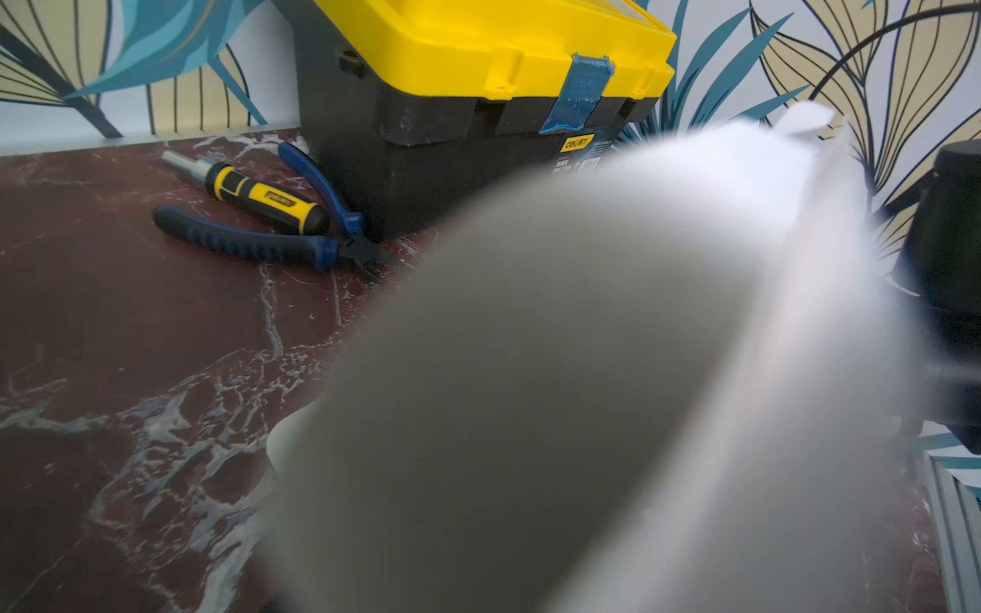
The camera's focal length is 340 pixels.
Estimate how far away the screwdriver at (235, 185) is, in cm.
23.7
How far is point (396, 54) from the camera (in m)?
0.17
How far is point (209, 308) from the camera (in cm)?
21.7
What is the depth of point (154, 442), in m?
0.17
